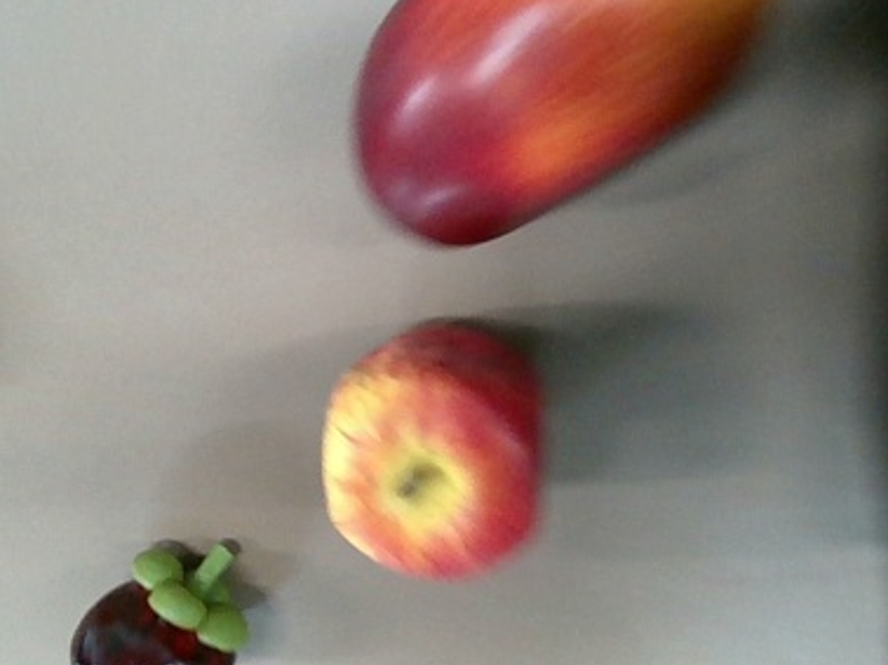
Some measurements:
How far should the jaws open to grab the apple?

6.3cm

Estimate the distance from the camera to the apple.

25.3cm

